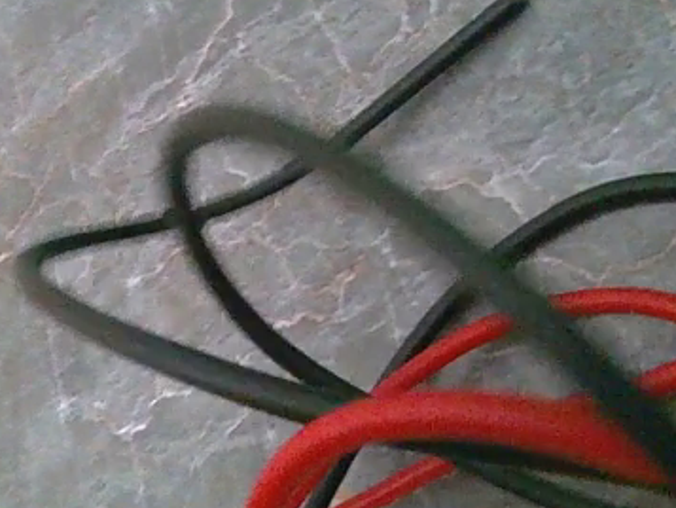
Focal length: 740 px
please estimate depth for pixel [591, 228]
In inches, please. 3.8
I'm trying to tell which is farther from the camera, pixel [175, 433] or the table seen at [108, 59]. table seen at [108, 59]
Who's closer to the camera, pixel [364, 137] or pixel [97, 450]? pixel [364, 137]
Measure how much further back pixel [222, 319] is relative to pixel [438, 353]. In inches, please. 1.4
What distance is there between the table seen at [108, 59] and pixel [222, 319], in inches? 2.8
